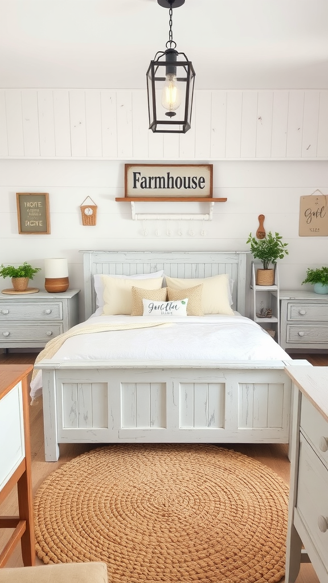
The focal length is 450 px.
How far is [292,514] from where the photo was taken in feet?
5.13

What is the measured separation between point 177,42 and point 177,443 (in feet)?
8.80

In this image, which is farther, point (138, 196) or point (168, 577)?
point (138, 196)

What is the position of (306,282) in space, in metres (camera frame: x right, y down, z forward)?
(1.39, -0.09, 4.36)

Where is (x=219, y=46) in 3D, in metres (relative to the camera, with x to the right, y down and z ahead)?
(0.39, -1.72, 3.13)

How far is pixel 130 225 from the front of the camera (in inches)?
175

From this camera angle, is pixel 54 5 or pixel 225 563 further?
pixel 54 5

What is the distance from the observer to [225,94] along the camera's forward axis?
163 inches

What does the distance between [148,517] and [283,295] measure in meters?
2.66

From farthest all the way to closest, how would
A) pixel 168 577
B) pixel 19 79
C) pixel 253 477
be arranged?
pixel 19 79
pixel 253 477
pixel 168 577

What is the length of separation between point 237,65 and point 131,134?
114 cm

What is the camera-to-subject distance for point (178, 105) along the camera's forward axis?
6.53 feet

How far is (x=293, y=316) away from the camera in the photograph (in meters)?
4.17

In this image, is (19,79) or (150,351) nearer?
(150,351)

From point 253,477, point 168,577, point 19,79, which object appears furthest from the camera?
point 19,79

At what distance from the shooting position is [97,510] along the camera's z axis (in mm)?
2139

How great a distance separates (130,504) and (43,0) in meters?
2.72

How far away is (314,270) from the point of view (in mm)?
4500

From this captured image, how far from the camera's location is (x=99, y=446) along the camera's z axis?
109 inches

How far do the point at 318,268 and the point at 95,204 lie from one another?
233 centimetres

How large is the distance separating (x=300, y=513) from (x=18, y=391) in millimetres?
1043

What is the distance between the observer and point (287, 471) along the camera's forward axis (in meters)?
2.48

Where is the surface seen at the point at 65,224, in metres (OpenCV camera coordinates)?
(-0.99, -0.67, 4.47)
